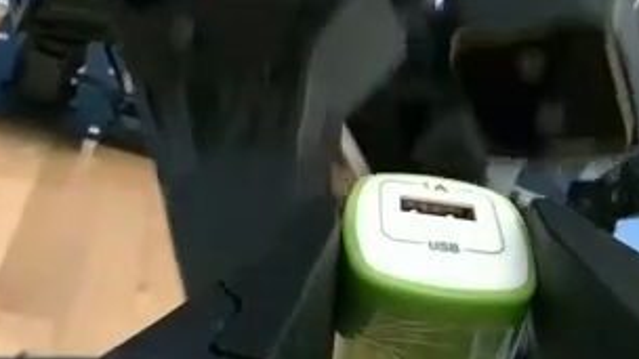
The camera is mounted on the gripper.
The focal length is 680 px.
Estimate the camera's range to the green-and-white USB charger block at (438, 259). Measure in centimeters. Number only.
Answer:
9.0
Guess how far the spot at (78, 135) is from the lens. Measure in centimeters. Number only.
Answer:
61.8
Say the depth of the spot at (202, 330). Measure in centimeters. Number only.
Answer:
6.6
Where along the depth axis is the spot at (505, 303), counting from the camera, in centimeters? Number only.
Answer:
8.8
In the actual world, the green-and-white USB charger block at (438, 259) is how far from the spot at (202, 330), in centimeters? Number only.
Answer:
3.6
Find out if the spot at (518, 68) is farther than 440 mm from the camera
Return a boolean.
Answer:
False
